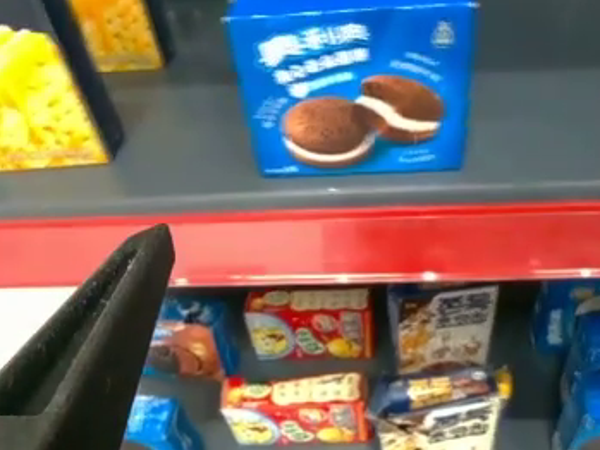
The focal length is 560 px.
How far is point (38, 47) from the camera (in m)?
0.297
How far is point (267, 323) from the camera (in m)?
0.702
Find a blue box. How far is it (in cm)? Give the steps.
Location: (349, 31)
Endpoints: (236, 68), (470, 68)
Apparent size = 470 - 236 = 234 px
Real size ≈ 11.2 cm
Depth = focal length · real size / apparent size = 560 · 11.2 / 234 = 26.8 cm
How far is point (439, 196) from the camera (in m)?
0.300
